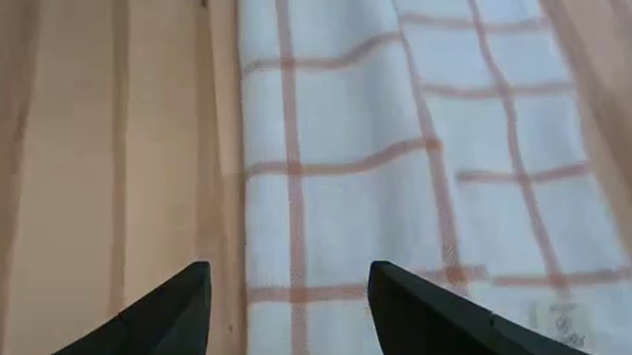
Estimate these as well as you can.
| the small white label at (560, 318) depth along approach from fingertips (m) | 0.08 |
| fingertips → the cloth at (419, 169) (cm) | 12 |
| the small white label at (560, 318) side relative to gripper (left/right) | right |
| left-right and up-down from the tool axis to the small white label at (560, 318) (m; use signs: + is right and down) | 0.14, 0.07 |
